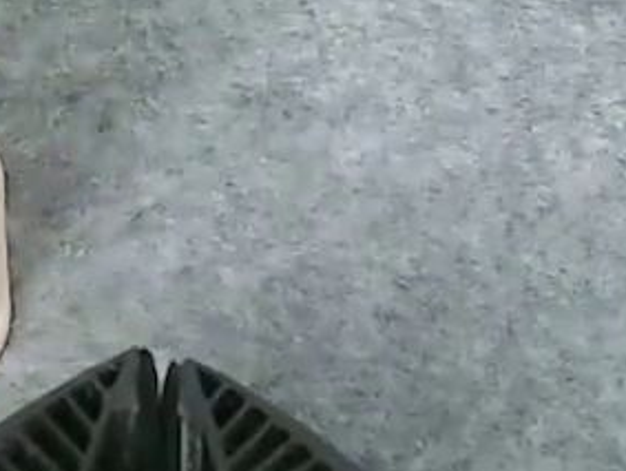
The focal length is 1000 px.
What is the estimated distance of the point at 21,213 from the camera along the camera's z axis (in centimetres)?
21.3

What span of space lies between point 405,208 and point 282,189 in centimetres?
2.7

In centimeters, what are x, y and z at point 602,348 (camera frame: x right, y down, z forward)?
(5.6, 2.2, 20.5)

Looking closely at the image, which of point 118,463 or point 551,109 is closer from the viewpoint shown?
point 118,463

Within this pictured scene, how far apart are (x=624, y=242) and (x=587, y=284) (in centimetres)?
1.4

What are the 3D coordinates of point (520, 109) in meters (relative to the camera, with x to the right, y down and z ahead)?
(0.047, -0.029, 0.235)

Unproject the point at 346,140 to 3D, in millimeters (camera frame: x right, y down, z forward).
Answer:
(7, -21, 228)

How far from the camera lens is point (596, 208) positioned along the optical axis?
0.223 m

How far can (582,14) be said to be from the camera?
0.825ft

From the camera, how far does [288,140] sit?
0.227 m

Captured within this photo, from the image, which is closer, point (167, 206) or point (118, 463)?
point (118, 463)

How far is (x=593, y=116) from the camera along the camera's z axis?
236 millimetres

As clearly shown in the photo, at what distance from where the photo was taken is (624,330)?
0.682 feet

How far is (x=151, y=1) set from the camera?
24.7 centimetres

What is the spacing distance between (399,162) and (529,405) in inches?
2.35

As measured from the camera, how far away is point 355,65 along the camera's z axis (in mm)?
240

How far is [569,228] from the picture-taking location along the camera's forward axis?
0.720 ft

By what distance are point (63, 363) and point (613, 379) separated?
10.7 centimetres

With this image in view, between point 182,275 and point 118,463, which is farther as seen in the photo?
point 182,275

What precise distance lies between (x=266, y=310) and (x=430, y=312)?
0.108 ft
